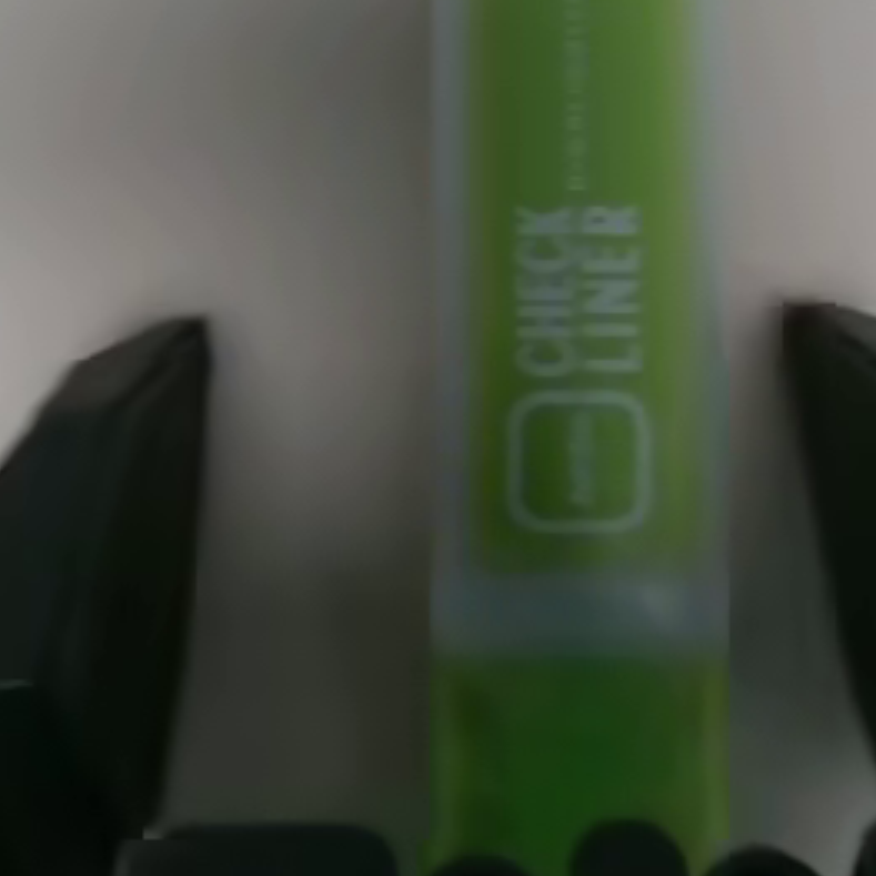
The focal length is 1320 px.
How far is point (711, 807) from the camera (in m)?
0.098
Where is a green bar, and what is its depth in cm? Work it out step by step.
Pixel: (581, 238)
Edge pixels: (447, 329), (714, 333)
Size in the image = sqrt((714 - 447)^2 + (333 - 329)^2) = 267 px
Real size ≈ 2.1 cm
Distance = focal length * real size / size in the image = 1320 * 2.1 / 267 = 10.4 cm
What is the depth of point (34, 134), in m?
0.123
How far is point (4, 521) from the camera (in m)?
0.086
